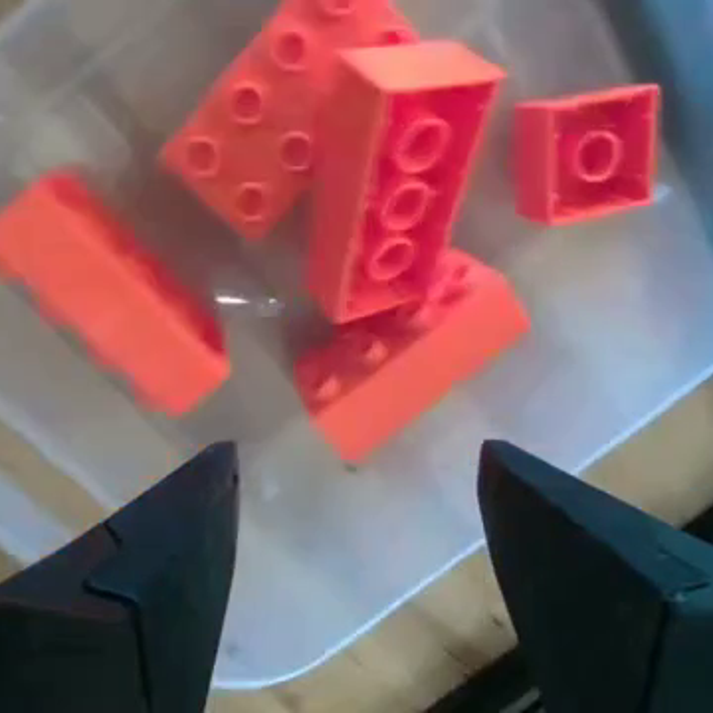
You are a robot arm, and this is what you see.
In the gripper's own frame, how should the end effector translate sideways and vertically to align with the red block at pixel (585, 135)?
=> You'd move 6.4cm to the right and 5.2cm up.
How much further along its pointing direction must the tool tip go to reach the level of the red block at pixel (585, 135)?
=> Something like 8.5cm.
